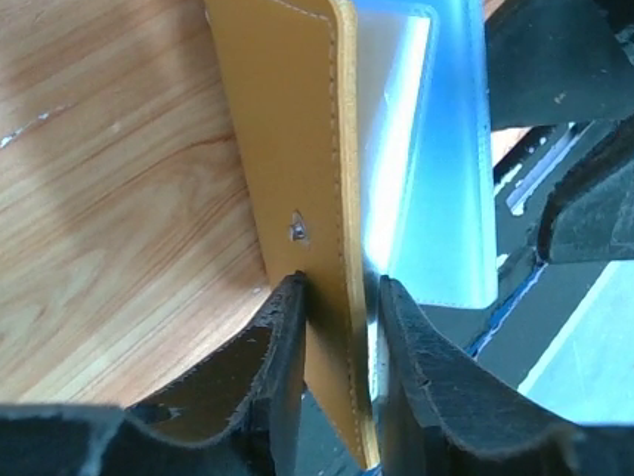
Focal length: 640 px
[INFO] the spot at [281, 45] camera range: 5.0 in
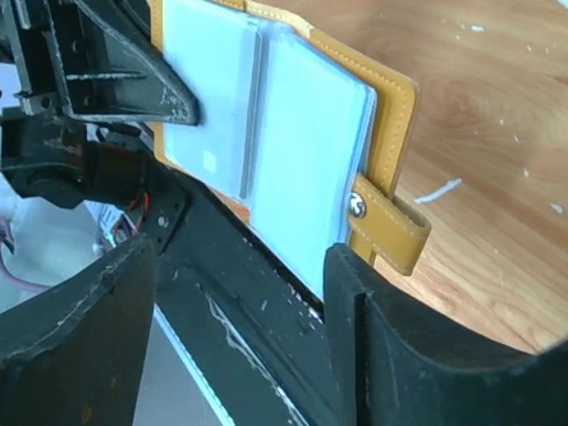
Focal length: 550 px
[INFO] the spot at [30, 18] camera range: 10.5 in
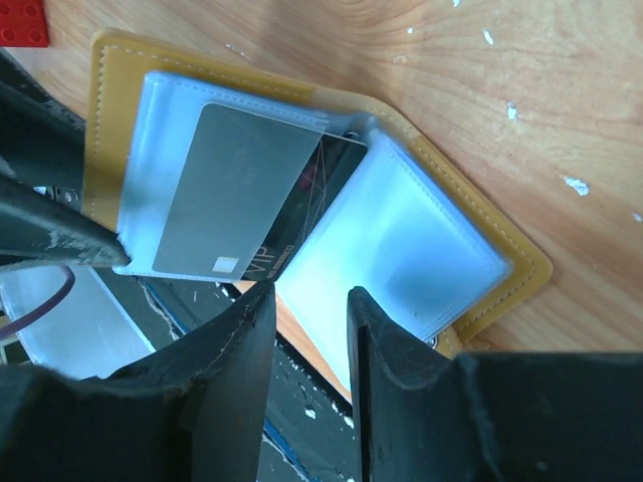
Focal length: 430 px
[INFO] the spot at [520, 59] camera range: 4.4 in
